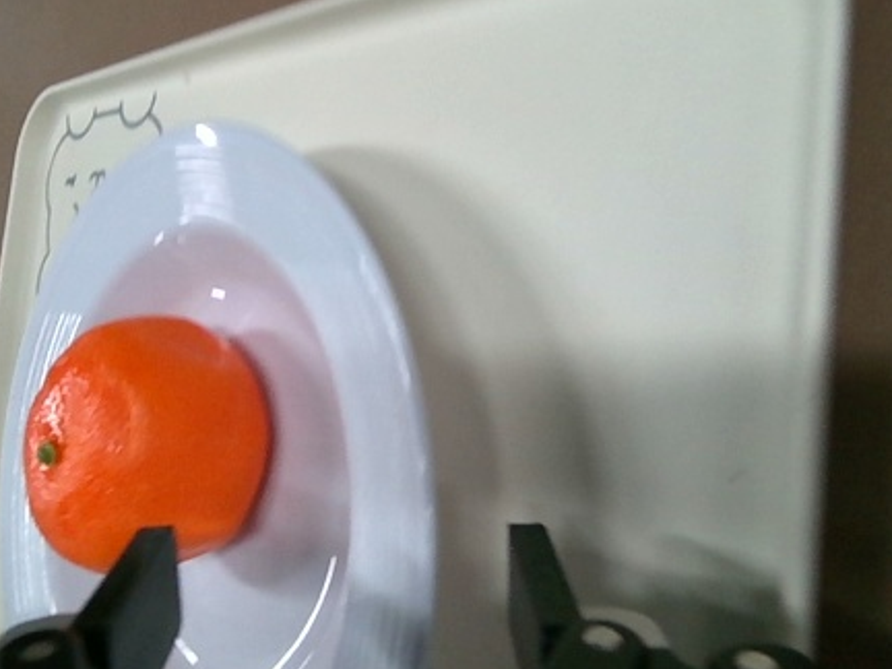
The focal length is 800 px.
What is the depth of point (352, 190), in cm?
23.0
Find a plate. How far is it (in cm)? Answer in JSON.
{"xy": [213, 228], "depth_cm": 23.5}
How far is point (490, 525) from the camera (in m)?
0.18
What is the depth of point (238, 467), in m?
0.22
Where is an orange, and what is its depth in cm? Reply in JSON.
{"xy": [149, 426], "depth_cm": 20.9}
